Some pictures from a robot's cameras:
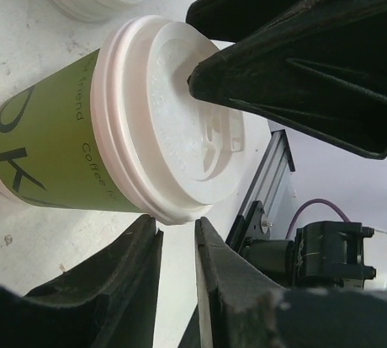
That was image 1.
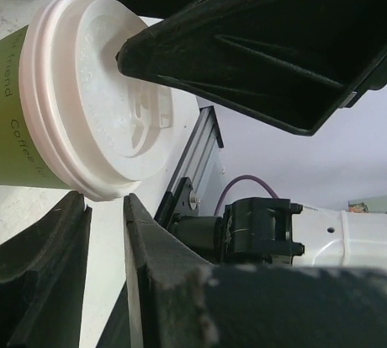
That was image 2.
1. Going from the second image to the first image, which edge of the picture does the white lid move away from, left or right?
left
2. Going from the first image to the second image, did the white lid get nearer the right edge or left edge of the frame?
left edge
